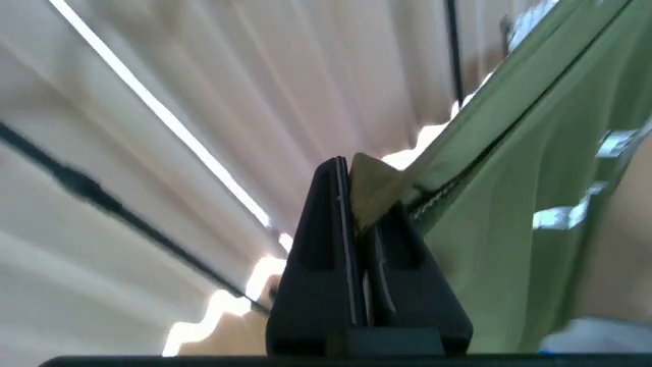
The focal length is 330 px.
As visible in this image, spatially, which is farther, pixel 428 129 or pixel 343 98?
pixel 428 129

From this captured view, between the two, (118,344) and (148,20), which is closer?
(148,20)

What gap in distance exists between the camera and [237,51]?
0.768m

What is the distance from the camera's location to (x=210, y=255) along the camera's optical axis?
1.069 m

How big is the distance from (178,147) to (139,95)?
149 mm

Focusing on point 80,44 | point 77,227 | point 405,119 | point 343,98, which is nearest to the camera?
point 80,44

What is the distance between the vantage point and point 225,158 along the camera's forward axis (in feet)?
2.944

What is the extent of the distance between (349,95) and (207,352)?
1012mm

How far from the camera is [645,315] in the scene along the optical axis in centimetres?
81.3

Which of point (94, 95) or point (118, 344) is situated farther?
point (118, 344)

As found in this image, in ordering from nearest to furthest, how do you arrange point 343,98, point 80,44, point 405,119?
point 80,44 → point 343,98 → point 405,119

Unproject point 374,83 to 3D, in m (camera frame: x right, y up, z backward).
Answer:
(0.168, 0.303, -1.036)

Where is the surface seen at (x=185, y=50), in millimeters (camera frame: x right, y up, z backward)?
(-287, 281, -723)

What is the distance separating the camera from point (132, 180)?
0.821 m

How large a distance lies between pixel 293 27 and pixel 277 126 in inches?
10.16

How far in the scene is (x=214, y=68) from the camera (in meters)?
0.772

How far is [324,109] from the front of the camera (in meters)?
0.994

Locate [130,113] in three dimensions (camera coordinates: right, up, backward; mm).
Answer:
(-402, 145, -719)

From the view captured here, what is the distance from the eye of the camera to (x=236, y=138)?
903 millimetres

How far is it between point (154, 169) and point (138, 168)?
0.037 meters

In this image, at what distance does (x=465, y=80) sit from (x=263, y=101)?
0.833 m

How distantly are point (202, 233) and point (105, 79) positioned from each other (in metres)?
0.518

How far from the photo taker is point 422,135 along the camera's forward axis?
1.319 metres
